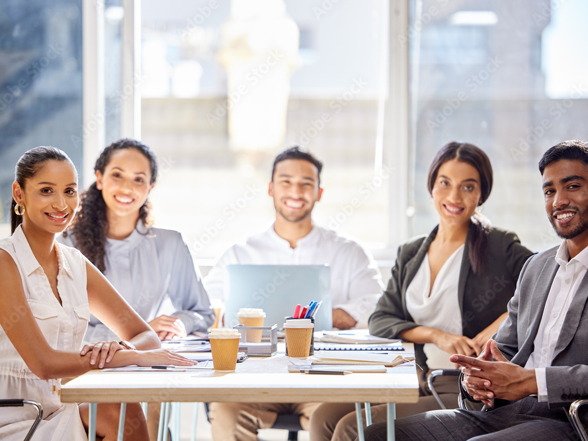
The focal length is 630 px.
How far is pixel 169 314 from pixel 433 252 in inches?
54.2

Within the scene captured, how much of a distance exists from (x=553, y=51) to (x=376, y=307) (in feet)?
7.11

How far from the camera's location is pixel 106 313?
2128 millimetres

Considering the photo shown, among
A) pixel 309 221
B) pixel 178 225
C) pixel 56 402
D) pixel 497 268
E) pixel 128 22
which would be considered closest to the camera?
pixel 56 402

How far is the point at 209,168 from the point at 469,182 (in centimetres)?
535

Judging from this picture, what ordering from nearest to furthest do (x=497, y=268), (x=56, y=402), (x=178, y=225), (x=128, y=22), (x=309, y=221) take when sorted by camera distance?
1. (x=56, y=402)
2. (x=497, y=268)
3. (x=309, y=221)
4. (x=128, y=22)
5. (x=178, y=225)

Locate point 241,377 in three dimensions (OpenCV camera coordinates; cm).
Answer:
(-14, 40, 161)

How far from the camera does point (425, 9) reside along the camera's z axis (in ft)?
13.3

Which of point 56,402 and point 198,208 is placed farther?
point 198,208

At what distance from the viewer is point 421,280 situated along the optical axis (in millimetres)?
2744

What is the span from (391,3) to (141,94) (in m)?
1.76

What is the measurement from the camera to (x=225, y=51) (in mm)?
7292

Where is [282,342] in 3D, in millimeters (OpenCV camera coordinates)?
(-44, 447, 2314)

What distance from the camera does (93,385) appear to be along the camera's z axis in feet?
4.93

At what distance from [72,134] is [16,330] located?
2532 millimetres

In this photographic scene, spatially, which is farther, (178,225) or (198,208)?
(198,208)

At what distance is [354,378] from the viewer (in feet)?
5.18

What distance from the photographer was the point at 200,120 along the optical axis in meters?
7.44

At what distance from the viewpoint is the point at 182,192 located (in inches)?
260

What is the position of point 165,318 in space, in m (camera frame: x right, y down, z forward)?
(-0.54, 0.41, 2.63)

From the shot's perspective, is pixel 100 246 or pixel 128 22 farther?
pixel 128 22

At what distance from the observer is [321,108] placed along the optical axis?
25.2 ft

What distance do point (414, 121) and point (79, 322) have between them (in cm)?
277
